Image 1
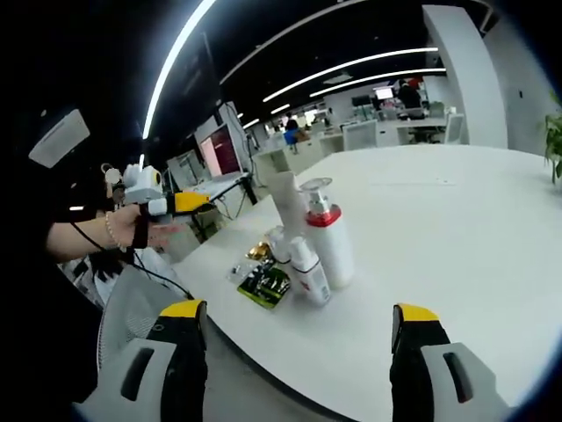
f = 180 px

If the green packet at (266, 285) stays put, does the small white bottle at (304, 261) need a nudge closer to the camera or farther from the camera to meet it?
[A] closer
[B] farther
B
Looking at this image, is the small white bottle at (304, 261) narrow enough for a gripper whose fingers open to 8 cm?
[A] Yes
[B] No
A
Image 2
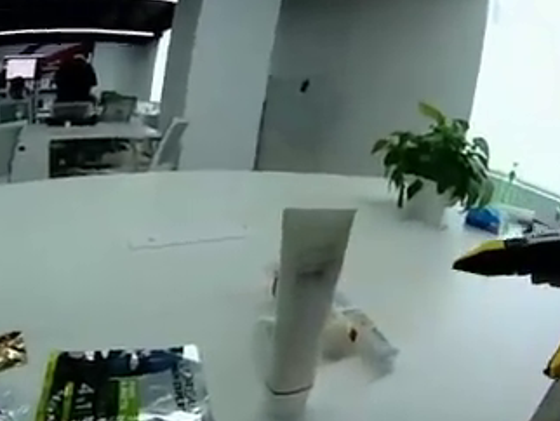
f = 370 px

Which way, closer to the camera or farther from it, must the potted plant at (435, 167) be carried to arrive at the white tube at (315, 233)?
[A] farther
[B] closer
B
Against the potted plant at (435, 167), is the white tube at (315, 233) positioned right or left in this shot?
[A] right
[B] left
B
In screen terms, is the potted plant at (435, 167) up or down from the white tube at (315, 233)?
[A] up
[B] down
A
